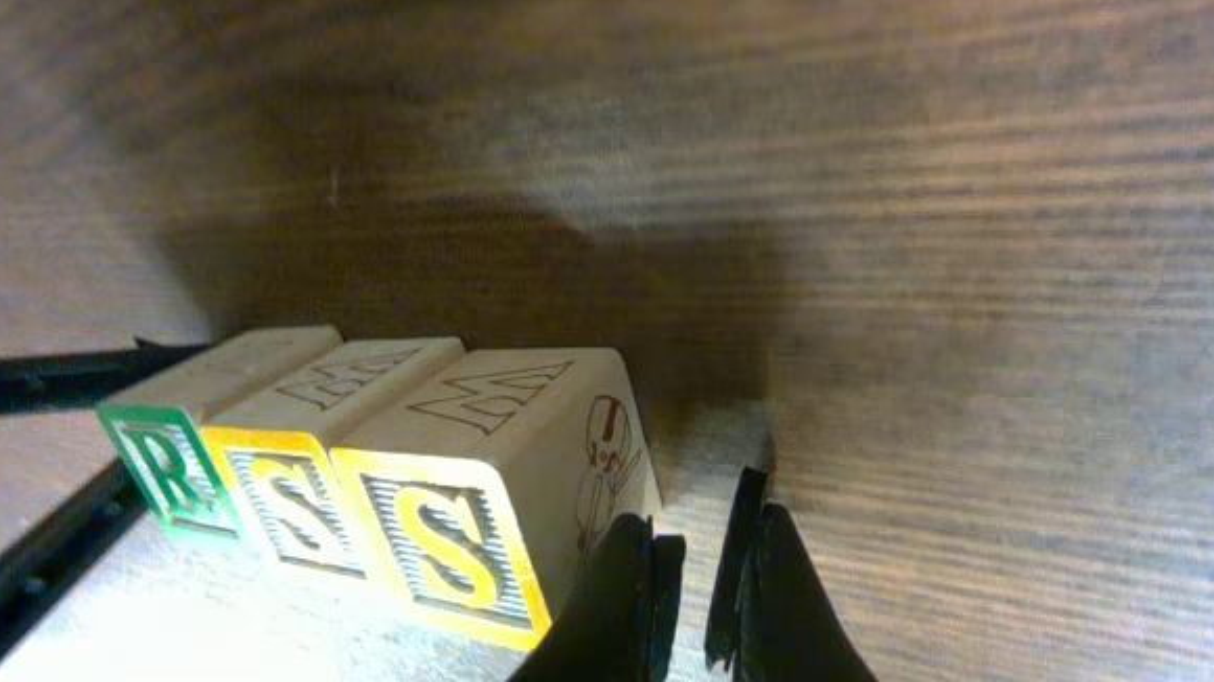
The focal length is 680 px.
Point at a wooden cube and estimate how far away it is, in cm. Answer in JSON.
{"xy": [490, 471], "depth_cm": 7.9}
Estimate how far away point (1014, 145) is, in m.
0.071
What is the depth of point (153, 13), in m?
0.119
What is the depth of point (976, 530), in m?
0.090
